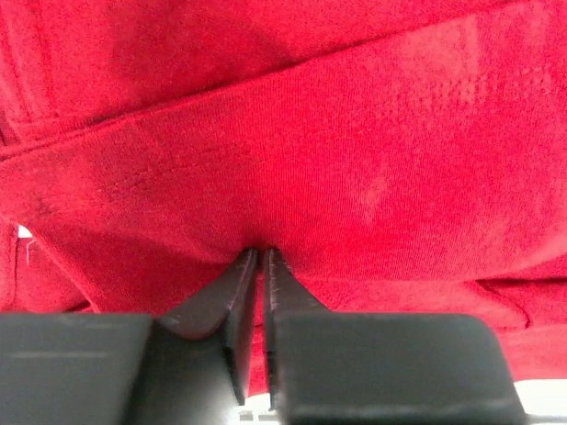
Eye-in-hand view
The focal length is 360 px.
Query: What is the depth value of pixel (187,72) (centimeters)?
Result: 10.6
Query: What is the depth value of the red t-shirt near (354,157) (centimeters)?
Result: 12.2
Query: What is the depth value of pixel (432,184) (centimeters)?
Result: 13.0
